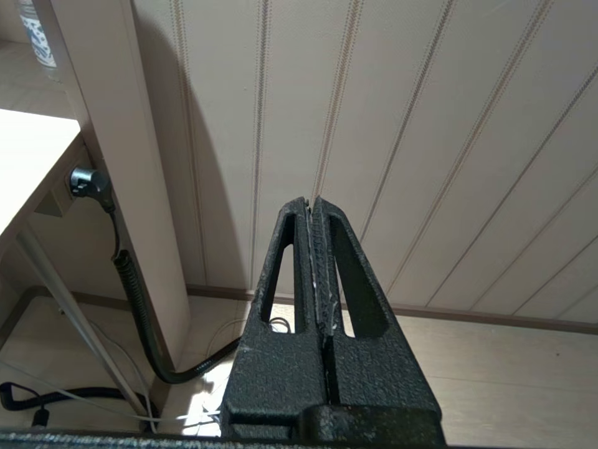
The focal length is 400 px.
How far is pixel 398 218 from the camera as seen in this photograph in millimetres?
839

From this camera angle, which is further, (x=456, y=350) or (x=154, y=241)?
(x=456, y=350)

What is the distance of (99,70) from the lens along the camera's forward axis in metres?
0.429

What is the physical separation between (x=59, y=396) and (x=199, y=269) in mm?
463

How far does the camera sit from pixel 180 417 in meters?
0.953

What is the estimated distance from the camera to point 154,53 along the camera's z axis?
60.6cm

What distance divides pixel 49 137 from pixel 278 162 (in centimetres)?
41.7

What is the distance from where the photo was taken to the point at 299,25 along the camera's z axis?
559 mm

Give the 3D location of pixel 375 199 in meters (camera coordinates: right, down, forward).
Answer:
(0.149, -0.048, 0.806)

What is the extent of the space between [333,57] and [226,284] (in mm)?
753

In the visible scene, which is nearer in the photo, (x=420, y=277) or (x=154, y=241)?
(x=154, y=241)

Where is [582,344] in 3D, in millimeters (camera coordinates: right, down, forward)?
(787, 335, 1146)

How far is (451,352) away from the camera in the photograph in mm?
1104

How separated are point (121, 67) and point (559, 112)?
62.3cm

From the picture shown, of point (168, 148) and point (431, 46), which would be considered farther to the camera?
point (168, 148)

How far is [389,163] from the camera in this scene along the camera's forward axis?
73.1 centimetres

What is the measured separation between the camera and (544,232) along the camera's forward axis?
0.806 m

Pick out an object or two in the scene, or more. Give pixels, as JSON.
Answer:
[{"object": "ribbed cable", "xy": [132, 286]}]
